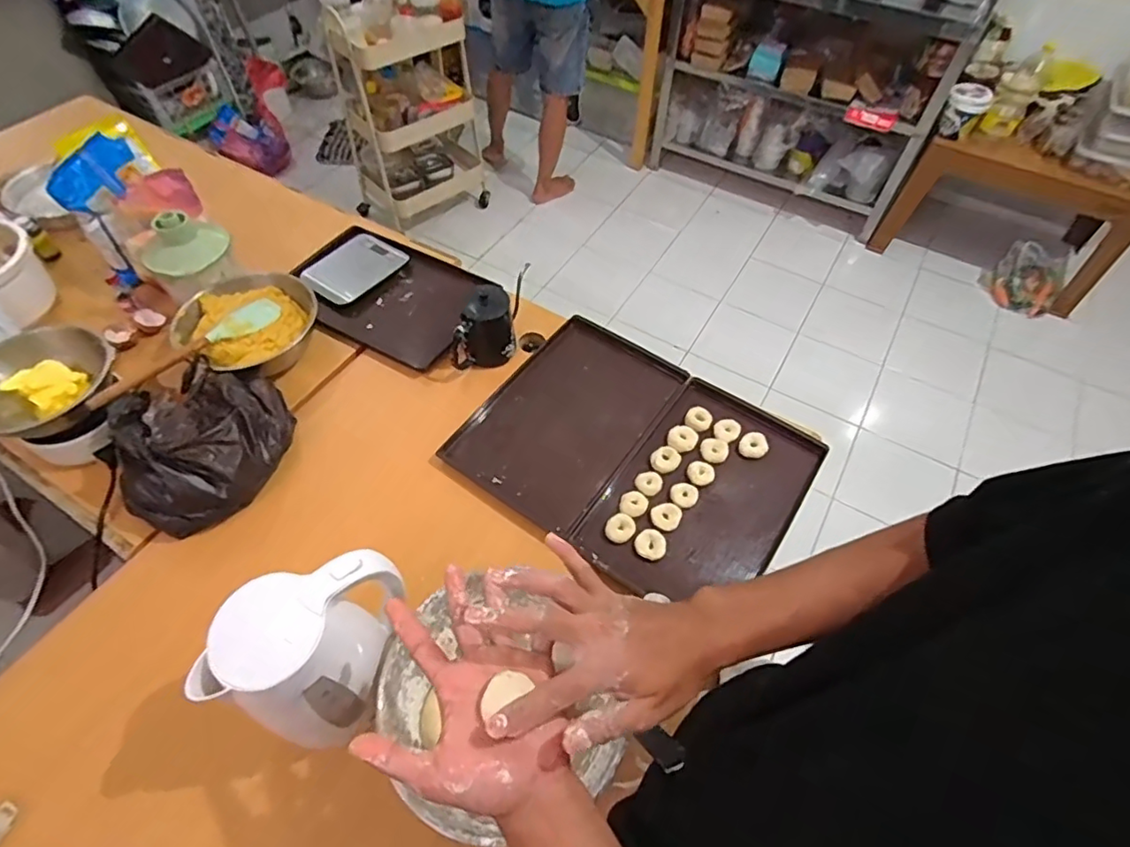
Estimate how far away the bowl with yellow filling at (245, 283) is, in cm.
94.9
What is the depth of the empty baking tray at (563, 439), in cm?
93.3
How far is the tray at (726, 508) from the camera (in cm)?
86.2
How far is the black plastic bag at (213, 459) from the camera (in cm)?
80.6
